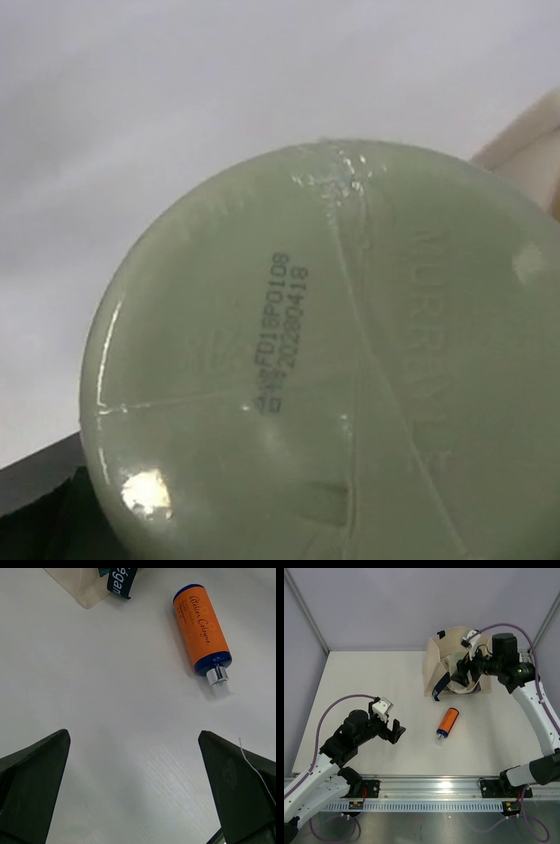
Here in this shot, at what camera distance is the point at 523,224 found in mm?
84

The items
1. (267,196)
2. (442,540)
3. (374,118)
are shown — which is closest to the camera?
(442,540)

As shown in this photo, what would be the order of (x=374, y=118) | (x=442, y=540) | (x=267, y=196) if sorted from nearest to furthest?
(x=442, y=540), (x=267, y=196), (x=374, y=118)

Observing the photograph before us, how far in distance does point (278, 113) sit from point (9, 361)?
0.896 ft

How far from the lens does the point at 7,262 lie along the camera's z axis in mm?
511

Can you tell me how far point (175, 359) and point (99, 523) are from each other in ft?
0.09

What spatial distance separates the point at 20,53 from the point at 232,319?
55.6 centimetres

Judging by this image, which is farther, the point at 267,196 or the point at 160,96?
the point at 160,96

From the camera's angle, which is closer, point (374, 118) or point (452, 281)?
point (452, 281)

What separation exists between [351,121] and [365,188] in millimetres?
447

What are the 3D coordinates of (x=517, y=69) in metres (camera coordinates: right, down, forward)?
(0.194, -0.173, 0.517)

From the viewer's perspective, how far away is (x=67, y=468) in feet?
0.31

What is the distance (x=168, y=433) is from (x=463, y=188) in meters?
0.05

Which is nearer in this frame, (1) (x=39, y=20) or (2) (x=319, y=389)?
(2) (x=319, y=389)

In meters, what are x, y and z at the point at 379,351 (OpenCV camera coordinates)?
(0.012, 0.009, 0.079)

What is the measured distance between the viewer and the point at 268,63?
1.772 ft

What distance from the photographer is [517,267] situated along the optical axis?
0.267 feet

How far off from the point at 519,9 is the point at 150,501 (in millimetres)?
566

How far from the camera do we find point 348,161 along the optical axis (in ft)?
0.30

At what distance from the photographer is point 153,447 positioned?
0.260ft

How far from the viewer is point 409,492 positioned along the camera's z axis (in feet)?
0.24

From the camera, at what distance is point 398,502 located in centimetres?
7.2

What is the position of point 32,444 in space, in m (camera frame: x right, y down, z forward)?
(-0.170, 0.114, 0.469)
